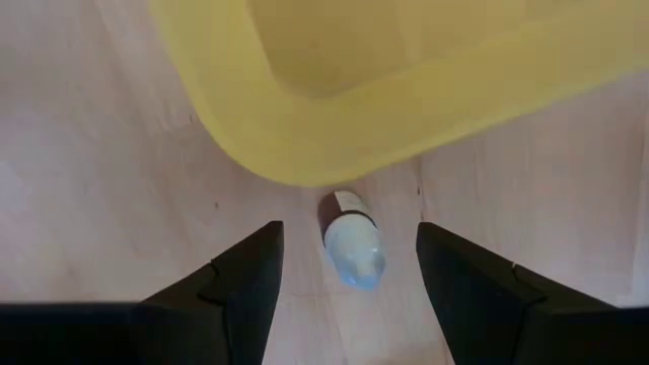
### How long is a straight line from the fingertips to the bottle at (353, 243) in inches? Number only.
0.6

